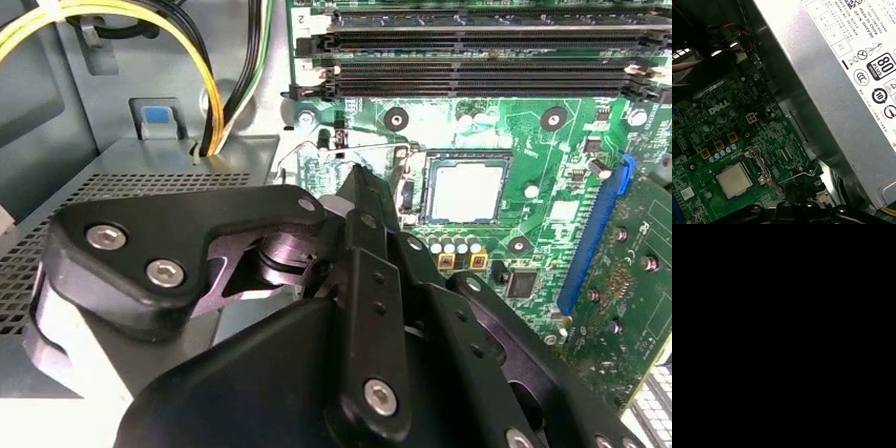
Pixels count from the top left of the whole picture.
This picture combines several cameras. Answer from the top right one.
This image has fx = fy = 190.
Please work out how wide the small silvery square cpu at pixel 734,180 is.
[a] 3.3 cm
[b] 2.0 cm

[a]

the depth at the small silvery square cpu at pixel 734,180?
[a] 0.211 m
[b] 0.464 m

[a]

